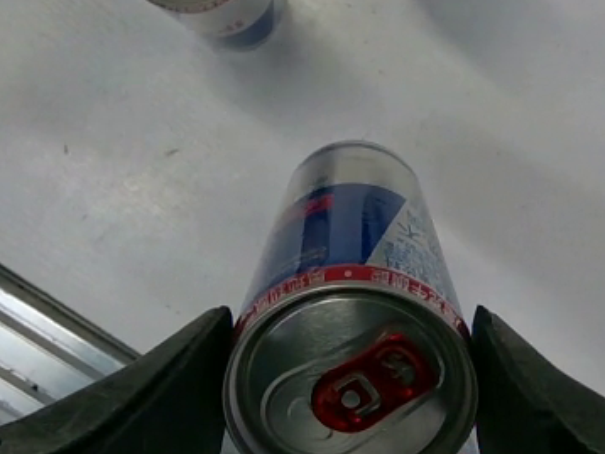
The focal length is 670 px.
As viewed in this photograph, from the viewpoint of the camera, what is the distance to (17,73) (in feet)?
1.25

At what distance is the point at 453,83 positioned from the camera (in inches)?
14.53

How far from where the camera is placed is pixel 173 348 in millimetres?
120

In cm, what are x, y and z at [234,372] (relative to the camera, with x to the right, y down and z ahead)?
(-1.3, 2.7, 12.5)

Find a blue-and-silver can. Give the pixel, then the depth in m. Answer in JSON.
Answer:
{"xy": [348, 385], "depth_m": 0.124}

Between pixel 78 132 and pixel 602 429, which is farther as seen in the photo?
pixel 78 132

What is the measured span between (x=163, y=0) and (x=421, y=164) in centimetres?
18.2

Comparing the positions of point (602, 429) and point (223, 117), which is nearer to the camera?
point (602, 429)

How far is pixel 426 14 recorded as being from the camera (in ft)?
1.20

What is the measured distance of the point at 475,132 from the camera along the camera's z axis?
37.2cm

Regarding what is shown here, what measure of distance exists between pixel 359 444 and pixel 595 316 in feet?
1.00

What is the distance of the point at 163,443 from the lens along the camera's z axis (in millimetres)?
101

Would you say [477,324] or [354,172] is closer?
[477,324]

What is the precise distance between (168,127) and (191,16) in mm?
130

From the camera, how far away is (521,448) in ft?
0.30

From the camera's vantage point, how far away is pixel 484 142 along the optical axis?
373 millimetres

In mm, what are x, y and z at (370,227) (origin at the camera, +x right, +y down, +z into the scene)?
(15, 0, 147)

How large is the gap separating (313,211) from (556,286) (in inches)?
10.45
